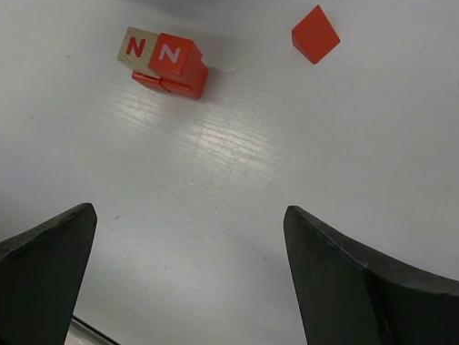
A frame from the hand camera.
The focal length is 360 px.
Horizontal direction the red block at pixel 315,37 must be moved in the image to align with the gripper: left.
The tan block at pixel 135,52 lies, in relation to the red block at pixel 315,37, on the left side of it in the image.
